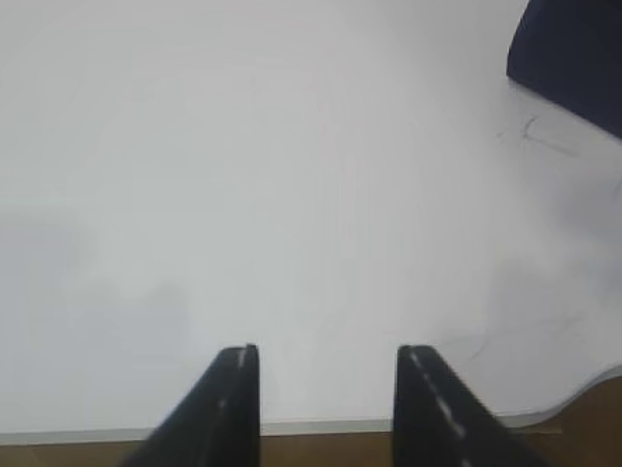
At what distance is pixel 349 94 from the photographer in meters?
0.457

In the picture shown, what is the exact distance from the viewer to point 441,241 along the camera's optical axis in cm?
38.8

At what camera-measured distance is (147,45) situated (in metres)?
0.496

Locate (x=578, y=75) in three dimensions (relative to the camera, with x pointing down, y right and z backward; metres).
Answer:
(-0.090, 0.153, -0.397)

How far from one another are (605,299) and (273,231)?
18.1cm

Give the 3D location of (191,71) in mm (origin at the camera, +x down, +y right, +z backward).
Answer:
(-112, -83, -478)

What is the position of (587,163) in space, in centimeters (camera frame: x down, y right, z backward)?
(-4.2, 16.4, -41.2)

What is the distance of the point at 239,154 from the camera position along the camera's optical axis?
1.419 feet

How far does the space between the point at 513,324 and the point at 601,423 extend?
0.941m

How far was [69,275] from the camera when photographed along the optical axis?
1.276 ft

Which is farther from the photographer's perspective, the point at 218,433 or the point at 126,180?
the point at 126,180

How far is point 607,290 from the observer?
36.4 centimetres

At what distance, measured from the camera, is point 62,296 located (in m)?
0.382

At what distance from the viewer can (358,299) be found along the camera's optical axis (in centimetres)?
37.1

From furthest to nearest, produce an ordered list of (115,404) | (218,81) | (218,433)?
1. (218,81)
2. (115,404)
3. (218,433)

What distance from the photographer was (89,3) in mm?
527

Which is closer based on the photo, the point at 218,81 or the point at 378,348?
the point at 378,348

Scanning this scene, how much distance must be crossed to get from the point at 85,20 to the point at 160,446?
491mm

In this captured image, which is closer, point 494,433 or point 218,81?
point 494,433

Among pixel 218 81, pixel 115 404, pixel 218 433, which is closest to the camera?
pixel 218 433

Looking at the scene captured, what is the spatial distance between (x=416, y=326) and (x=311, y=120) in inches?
6.18

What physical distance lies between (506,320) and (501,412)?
49 mm

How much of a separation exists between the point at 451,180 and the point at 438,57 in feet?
0.353
